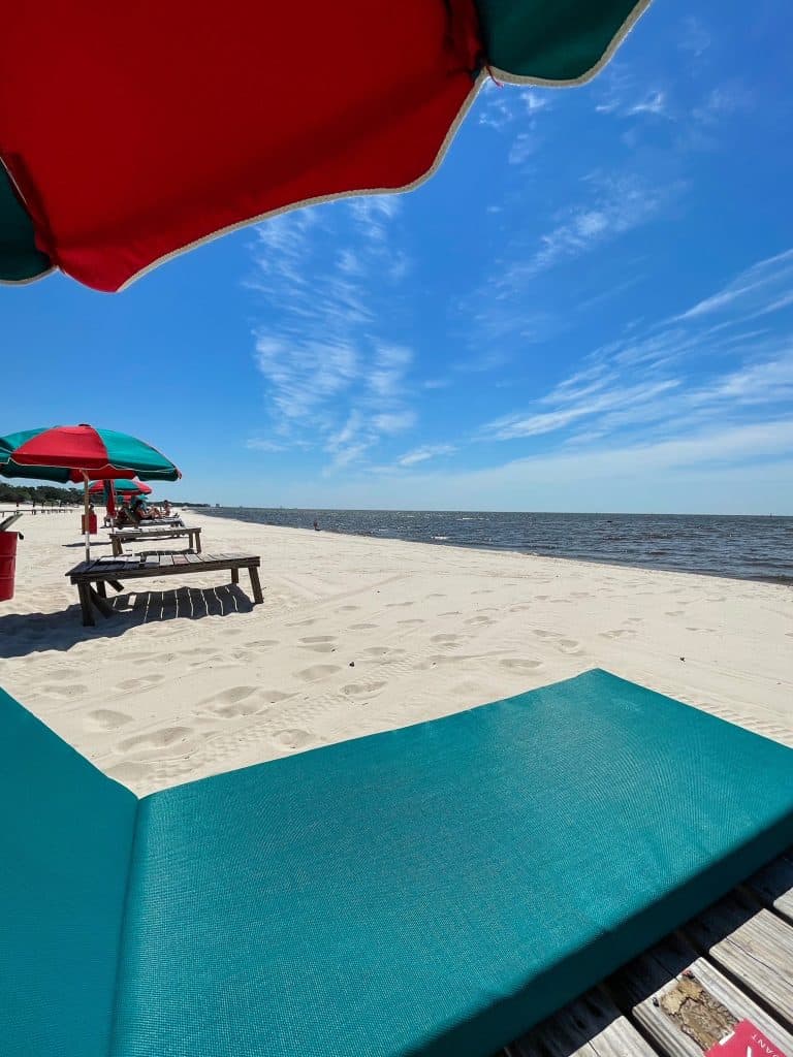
Q: How long is it, the wooden bench at <150, 568>, in feet?
A: 5.7 ft
